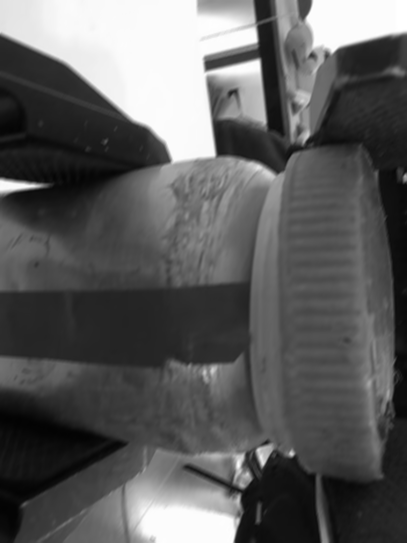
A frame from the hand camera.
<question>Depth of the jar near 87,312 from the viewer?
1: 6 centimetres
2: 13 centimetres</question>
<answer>1</answer>
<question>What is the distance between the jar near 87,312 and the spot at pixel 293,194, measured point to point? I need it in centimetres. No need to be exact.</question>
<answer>3 centimetres.</answer>
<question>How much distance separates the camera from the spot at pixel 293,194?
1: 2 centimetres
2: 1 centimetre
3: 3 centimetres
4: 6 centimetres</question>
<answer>4</answer>
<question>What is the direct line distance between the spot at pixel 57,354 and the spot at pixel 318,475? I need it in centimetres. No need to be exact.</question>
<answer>4 centimetres.</answer>
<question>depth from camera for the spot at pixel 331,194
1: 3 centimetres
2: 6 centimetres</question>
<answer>2</answer>
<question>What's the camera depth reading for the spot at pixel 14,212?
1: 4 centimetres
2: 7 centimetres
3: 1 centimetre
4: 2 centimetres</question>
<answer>2</answer>
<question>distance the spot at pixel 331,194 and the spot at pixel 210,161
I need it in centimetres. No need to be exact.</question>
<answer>2 centimetres.</answer>
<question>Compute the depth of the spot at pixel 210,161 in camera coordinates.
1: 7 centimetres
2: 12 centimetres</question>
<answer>1</answer>
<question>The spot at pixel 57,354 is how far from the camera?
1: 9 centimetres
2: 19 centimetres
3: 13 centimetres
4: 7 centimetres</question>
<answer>4</answer>
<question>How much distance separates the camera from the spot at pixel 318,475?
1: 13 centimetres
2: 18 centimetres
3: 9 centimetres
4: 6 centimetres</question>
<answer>4</answer>
